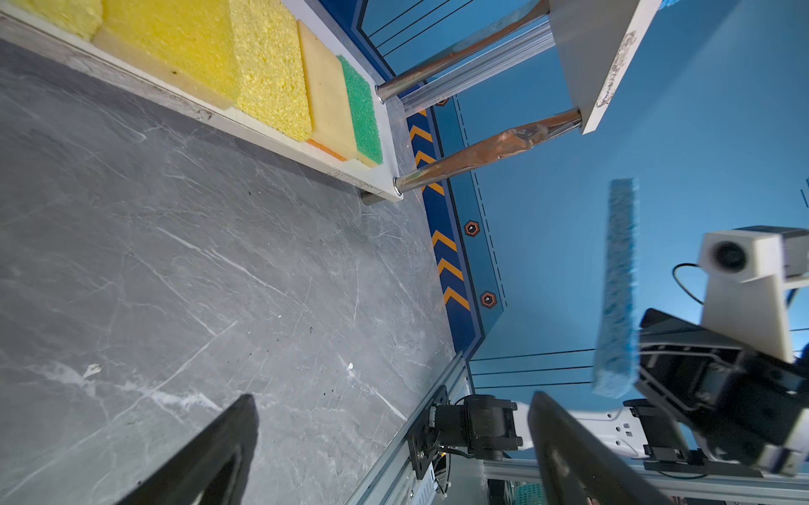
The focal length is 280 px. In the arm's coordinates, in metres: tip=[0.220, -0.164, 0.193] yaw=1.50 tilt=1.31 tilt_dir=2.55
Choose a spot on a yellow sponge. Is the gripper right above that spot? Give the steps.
Yellow sponge: at (172, 37)
Where the gripper would land: (118, 421)
Offset right in the picture ≈ -0.081 m, after correcting for the viewing angle (in raw pixels, the point is right of the landing spot)
Offset up in the picture ≈ 0.175 m
Picture right, in the arm's axes = (cos(yaw), sin(yaw)) = (cos(1.50), sin(1.50)) = (0.071, 0.997)
Picture up, in the arm's axes = (-sin(yaw), cos(yaw)) = (-0.997, 0.071)
Move = offset right × picture right + offset up × picture up = -0.081 × (0.071, 0.997) + 0.175 × (-0.997, 0.071) = (-0.180, -0.068) m
Target = tip + move = (0.220, -0.164) + (-0.180, -0.068) = (0.040, -0.232) m
Distance to move = √((-0.180)² + (-0.068)²) = 0.192 m
Lined up (within 0.02 m)? 0.192 ≥ 0.02, so no
